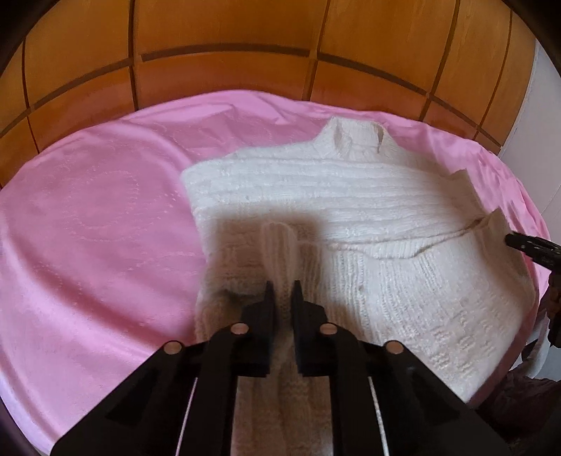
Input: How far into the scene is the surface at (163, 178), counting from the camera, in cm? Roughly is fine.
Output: I'd estimate 21 cm.
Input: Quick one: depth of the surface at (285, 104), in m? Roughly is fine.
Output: About 0.37 m from the camera.
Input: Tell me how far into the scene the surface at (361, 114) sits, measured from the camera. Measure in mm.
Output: It's roughly 427 mm from the lens.
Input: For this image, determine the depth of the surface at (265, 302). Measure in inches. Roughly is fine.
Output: Somewhere near 4 in.
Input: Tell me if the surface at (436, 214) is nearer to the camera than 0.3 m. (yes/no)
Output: Yes
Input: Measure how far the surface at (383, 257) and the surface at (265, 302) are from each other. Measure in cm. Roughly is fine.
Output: Estimated: 10 cm.
